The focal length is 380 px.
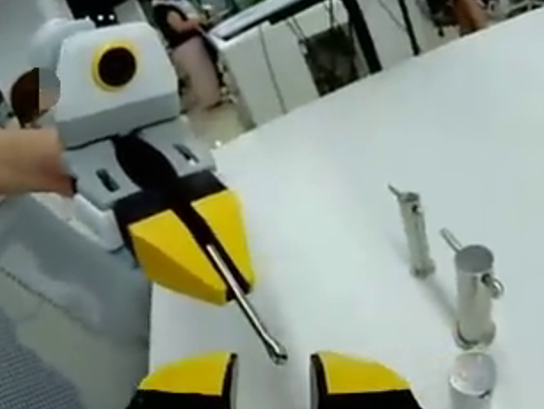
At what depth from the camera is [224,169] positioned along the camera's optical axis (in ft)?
1.70

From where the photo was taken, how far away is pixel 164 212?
0.15m

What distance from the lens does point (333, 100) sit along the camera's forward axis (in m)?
0.57

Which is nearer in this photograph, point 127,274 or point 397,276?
point 397,276

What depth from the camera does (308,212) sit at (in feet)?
1.18

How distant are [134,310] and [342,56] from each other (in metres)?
2.12

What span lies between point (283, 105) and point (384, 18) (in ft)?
2.56

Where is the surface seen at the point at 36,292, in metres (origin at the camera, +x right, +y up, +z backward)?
(-0.196, -0.076, -0.266)

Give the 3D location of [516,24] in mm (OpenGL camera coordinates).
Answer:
(489, 347, -567)

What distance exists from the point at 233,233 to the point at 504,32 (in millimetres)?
687

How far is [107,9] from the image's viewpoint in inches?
171.34

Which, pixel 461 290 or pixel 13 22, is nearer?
pixel 461 290

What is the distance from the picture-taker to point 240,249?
0.472ft

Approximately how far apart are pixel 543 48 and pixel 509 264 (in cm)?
45.1

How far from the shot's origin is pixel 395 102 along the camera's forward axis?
1.585ft

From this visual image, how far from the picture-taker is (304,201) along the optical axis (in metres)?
0.37

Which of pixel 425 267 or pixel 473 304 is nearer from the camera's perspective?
pixel 473 304

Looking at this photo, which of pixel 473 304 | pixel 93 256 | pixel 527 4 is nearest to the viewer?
pixel 473 304

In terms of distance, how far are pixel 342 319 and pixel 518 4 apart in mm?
3931

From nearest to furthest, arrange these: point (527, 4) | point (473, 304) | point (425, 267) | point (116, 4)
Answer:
point (473, 304) → point (425, 267) → point (527, 4) → point (116, 4)

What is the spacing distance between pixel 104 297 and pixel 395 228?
0.27m

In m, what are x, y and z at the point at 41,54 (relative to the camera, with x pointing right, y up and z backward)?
(-0.136, 0.088, -0.180)

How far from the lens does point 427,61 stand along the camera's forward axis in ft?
1.86
